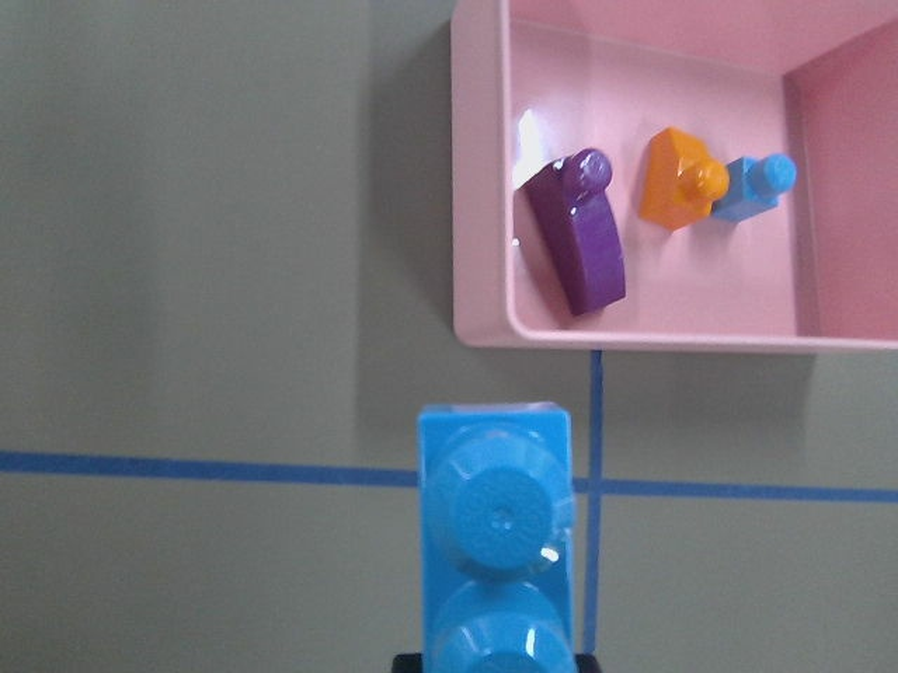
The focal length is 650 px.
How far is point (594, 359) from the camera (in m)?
0.438
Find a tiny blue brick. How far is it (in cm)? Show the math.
Location: (497, 491)
Opposite edges: (422, 540), (570, 537)
Size in the image = √((570 - 422)² + (540 - 537)²) = 148 px
True size ≈ 3.4 cm
Depth = focal length · true size / size in the image = 650 · 3.4 / 148 = 14.9 cm
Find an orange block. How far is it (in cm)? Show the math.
Location: (684, 178)
Opposite edges: (680, 227), (692, 137)
Size in the image = √((692 - 680)² + (227 - 137)²) = 91 px
True size ≈ 6.3 cm
Depth = focal length · true size / size in the image = 650 · 6.3 / 91 = 45.0 cm
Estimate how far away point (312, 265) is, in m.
0.383
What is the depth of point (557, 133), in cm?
45.0
